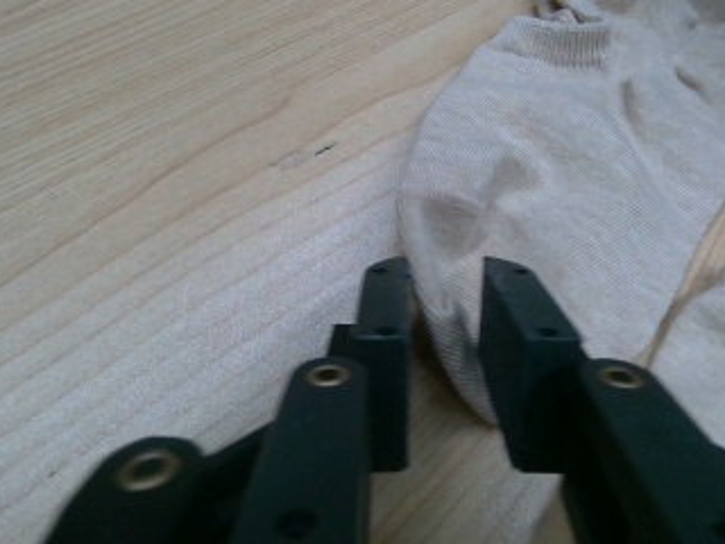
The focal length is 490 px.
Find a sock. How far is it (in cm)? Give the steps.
Location: (578, 155)
Opposite edges: (429, 112), (693, 253)
Apparent span = √((693 − 429)² + (253 − 112)²) = 299 px
Physical span ≈ 7.4 cm
Distance = focal length × physical span ÷ apparent span = 490 × 7.4 ÷ 299 = 12.1 cm
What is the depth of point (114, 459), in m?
0.058
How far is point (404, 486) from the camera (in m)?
0.101
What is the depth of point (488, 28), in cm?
16.8
